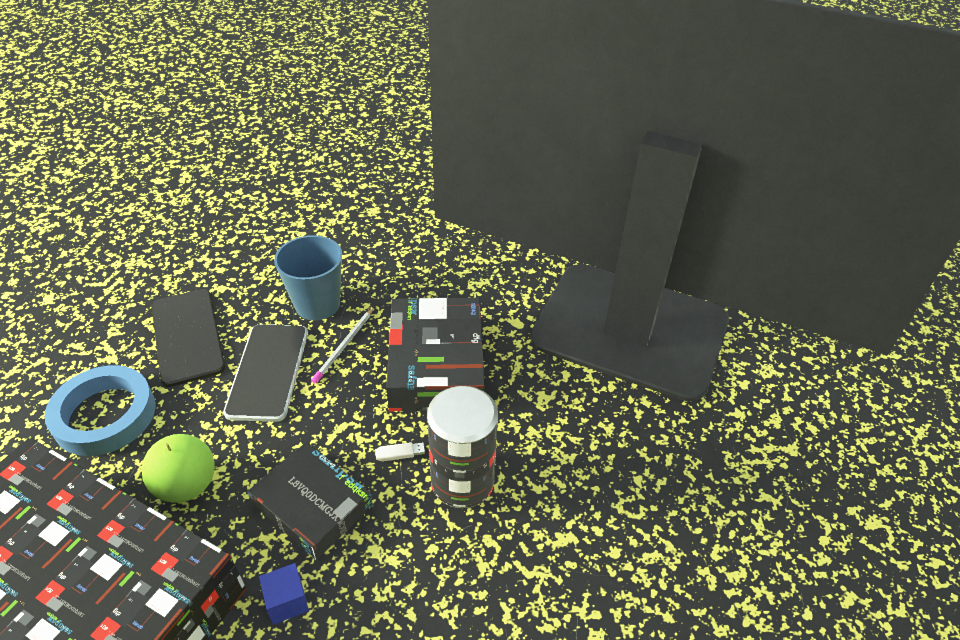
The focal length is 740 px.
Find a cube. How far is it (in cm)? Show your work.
Pixel: (283, 593)
Edge pixels: (275, 570), (291, 617)
Span in the image = √((291 - 275)² + (617 - 570)²) = 50 px
Physical span ≈ 4.3 cm
Distance = focal length · physical span / span in the image = 740 · 4.3 / 50 = 63.6 cm
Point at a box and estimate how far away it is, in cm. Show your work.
Pixel: (311, 499)
Edge pixels: (275, 467), (347, 529)
Span in the image = √((347 - 275)² + (529 - 467)²) = 95 px
Physical span ≈ 10.0 cm
Distance = focal length · physical span / span in the image = 740 · 10.0 / 95 = 77.9 cm
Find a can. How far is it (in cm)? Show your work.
Pixel: (462, 445)
Edge pixels: (429, 447), (495, 447)
Span in the image = 495 - 429 = 66 px
Physical span ≈ 6.2 cm
Distance = focal length · physical span / span in the image = 740 · 6.2 / 66 = 69.5 cm
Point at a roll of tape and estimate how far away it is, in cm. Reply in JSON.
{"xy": [111, 432], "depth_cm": 78.2}
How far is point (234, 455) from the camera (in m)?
0.793
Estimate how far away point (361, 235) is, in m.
1.054
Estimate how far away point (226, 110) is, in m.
1.284
